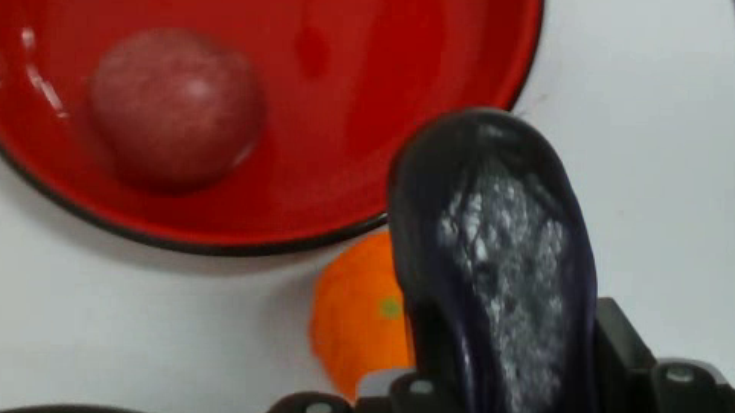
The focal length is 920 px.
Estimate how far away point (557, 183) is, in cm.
18.8
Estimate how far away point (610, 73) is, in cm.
40.4
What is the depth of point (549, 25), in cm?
41.2
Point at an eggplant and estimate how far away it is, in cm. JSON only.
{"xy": [507, 293], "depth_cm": 17.5}
